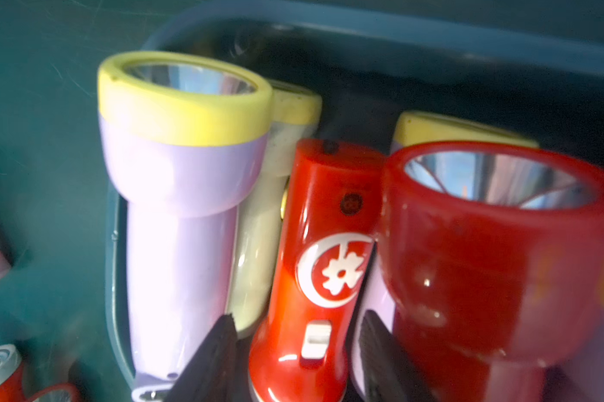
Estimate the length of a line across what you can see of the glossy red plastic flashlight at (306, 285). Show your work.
Physical size ≈ 3.1 cm
Opposite edges: (274, 279), (356, 295)
Size in pixels = √((356 - 274)² + (295 - 279)²) = 84 px
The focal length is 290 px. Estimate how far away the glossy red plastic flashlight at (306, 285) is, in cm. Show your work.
Depth = focal length · physical size / size in pixels = 290 · 3.1 / 84 = 10.7 cm
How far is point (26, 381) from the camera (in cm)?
27.3
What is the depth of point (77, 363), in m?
0.245
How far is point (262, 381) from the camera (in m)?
0.111
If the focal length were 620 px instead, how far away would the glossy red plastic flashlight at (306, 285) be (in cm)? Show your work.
Depth = focal length · physical size / size in pixels = 620 · 3.1 / 84 = 22.9 cm
